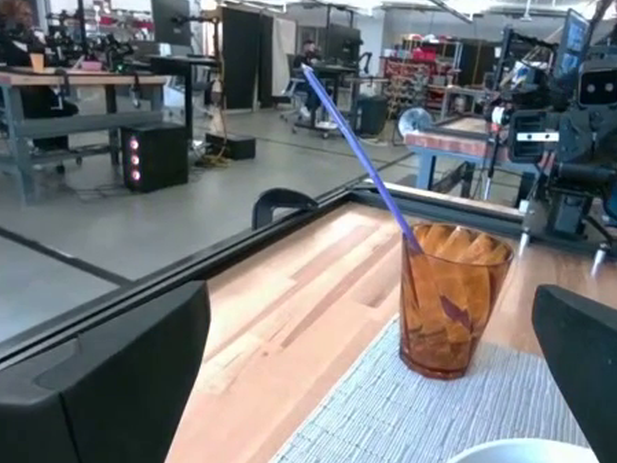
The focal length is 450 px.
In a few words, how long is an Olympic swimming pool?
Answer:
50 metres
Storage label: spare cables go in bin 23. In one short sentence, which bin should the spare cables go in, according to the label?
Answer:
The spare cables should go in bin 23.
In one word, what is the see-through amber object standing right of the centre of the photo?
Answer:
Cup
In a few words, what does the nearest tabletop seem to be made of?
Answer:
Light-coloured wood
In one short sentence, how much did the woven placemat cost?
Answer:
I can't tell the placemat's price from a photo.
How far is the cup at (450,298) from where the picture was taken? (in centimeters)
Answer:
I'd estimate 34 cm.
